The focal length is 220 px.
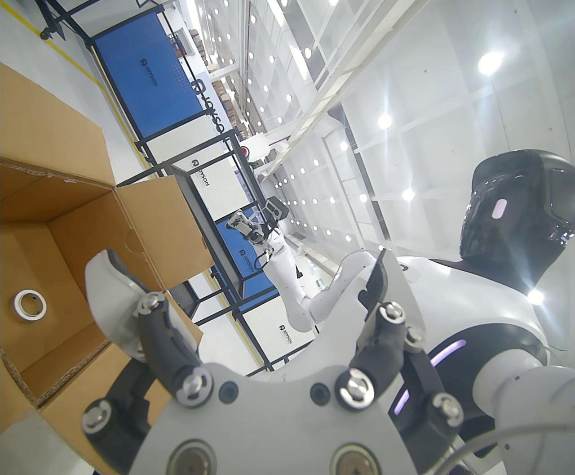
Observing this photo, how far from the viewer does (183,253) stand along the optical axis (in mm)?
473

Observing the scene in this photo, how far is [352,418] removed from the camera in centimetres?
5.3

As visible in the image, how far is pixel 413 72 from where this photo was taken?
12.621 ft

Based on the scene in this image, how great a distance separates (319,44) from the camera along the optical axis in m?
4.492

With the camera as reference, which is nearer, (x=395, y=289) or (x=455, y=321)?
(x=395, y=289)

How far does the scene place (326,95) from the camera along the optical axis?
493.2cm

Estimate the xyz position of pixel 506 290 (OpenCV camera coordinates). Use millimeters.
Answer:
(363, 77, 311)

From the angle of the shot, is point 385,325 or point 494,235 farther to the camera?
point 494,235

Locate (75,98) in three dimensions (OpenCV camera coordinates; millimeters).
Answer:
(-1765, -1262, 1737)

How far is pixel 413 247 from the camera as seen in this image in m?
5.242

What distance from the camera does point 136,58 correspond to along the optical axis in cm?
255.9

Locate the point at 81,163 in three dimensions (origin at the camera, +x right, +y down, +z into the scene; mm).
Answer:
(-309, -124, 325)

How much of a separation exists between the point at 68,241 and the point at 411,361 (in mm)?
566

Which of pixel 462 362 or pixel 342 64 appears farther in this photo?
pixel 342 64

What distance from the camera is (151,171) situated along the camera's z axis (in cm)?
96.4

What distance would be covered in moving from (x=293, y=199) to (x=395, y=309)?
7.525 meters

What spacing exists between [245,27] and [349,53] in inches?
120.04

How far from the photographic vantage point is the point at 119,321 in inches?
3.30

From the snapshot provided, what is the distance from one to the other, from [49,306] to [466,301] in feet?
2.169

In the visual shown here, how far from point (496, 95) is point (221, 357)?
567.6 cm

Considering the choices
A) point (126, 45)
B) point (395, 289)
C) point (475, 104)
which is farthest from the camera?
point (475, 104)

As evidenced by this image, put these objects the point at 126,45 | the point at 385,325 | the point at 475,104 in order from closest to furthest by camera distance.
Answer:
the point at 385,325 → the point at 126,45 → the point at 475,104

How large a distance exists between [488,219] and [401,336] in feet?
1.516
